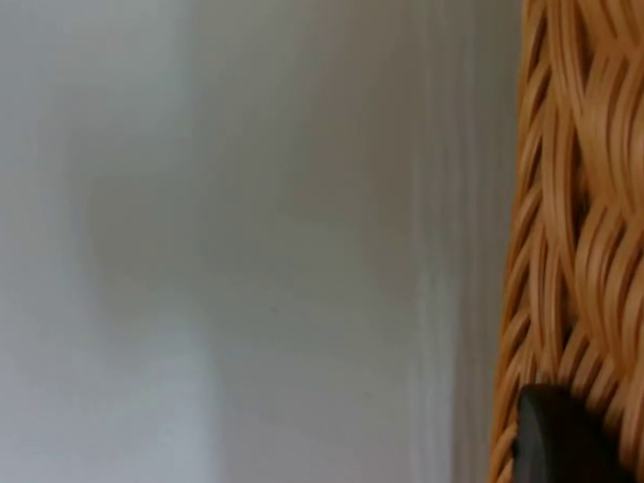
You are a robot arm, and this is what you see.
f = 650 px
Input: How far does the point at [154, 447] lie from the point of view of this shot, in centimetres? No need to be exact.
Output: ~14 centimetres
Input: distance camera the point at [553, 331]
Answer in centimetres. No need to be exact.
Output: ~11 centimetres
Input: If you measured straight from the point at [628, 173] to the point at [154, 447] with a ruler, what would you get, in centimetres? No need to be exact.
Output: ~10 centimetres
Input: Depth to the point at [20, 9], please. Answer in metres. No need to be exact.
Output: ~0.11 metres
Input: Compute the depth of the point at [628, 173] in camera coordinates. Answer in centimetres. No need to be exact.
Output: ~9 centimetres
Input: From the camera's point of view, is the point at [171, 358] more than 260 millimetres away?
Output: No
